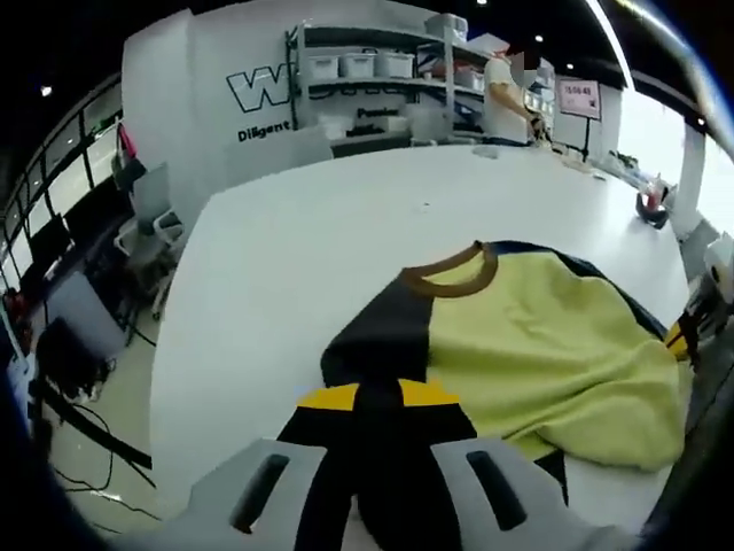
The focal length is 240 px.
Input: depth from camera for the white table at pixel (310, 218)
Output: Somewhere near 16.9 inches.
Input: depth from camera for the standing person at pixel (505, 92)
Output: Somewhere near 41.4 inches.
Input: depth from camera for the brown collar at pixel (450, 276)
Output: Somewhere near 10.6 inches.
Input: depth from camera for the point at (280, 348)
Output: Somewhere near 8.3 inches.
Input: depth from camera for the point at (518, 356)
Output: Somewhere near 6.6 inches.
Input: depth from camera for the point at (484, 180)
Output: Somewhere near 22.5 inches.
